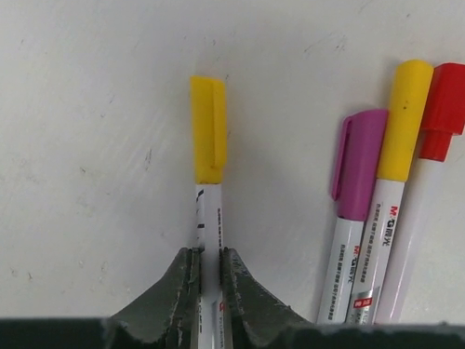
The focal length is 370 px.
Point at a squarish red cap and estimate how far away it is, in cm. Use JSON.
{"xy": [455, 81], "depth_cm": 12.6}
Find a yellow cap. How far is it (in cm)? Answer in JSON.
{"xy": [413, 73], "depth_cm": 12.5}
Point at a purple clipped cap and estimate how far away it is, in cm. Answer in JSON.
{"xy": [362, 135], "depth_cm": 13.3}
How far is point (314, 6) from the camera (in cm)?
13.7
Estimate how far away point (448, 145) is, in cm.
13.2
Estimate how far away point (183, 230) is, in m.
0.152
